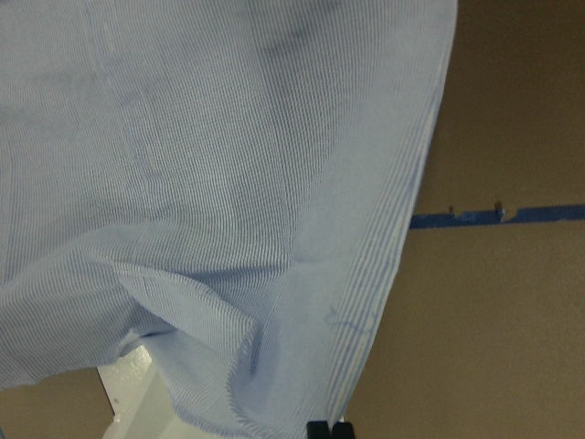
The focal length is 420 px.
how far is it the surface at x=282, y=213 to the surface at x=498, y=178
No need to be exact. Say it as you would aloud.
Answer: fourteen centimetres
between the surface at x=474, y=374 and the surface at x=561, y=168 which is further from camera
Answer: the surface at x=474, y=374
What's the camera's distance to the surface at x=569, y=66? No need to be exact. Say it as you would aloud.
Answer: twenty-four centimetres
